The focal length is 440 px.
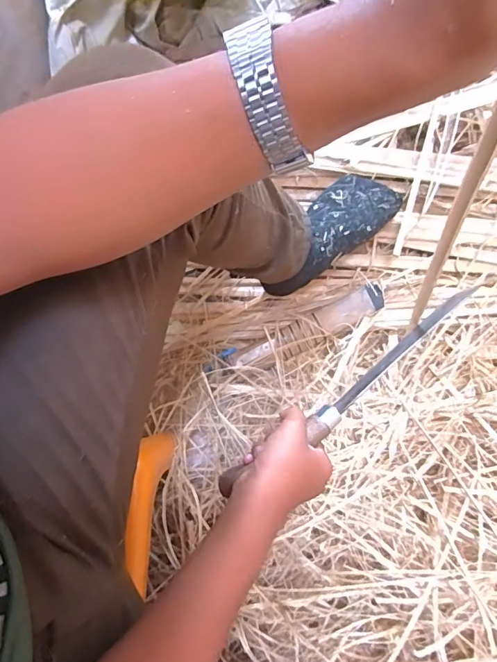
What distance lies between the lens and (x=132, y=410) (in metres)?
0.36

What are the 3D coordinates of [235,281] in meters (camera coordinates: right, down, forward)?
(-0.022, -0.084, 0.745)

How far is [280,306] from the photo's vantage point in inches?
28.59

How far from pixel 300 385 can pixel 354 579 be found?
26.9cm

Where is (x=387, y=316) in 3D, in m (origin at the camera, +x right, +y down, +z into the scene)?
(0.222, -0.023, 0.701)

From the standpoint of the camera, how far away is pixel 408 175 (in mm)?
684

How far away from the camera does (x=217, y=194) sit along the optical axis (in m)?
0.23

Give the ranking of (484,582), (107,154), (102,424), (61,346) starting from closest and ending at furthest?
(107,154) → (61,346) → (102,424) → (484,582)

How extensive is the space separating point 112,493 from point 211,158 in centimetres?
28.7

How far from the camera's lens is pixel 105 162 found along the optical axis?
205mm

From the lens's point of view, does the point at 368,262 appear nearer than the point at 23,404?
No

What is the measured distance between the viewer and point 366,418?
2.086ft

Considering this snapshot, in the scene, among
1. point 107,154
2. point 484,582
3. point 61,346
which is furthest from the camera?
point 484,582

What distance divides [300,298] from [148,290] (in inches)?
17.58

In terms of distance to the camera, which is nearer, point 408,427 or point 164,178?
point 164,178

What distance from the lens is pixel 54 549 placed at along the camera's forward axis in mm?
339

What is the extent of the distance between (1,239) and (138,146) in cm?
8.5

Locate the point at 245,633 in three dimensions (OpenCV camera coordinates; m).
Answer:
(-0.004, 0.354, 0.516)

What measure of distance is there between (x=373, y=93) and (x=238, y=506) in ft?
1.06

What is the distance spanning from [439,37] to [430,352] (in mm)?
588

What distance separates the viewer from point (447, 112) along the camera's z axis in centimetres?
68.4

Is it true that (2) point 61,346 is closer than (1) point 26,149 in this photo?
No

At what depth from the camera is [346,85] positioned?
0.583ft
